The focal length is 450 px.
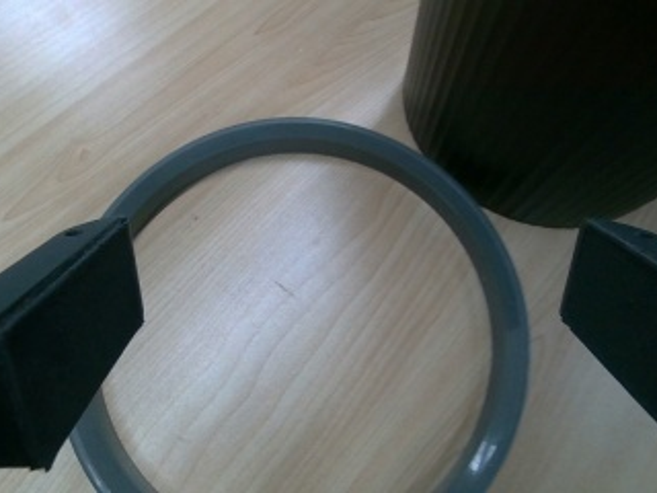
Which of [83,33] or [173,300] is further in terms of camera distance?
[83,33]

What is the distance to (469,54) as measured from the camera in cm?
21.6

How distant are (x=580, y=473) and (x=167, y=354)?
0.23m

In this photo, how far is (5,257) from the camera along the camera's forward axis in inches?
10.45

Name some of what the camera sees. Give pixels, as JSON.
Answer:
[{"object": "ring", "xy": [384, 155]}]

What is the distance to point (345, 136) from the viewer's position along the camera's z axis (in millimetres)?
296

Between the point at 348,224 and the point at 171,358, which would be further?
the point at 348,224

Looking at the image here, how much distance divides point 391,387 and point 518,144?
146 millimetres

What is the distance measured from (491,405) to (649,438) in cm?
9.1

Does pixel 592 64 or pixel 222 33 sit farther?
pixel 222 33

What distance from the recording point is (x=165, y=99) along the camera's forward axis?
0.32 meters

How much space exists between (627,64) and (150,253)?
0.834 feet

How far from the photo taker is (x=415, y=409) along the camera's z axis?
243 millimetres

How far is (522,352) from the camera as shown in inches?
9.56

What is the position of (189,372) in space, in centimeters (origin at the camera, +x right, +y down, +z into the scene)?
(-7.7, 7.0, 24.6)

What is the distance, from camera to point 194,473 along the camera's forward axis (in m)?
0.23

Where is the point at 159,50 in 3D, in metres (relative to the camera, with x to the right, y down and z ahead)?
(-0.128, -0.148, 0.334)

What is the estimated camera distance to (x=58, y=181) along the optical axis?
0.29 meters
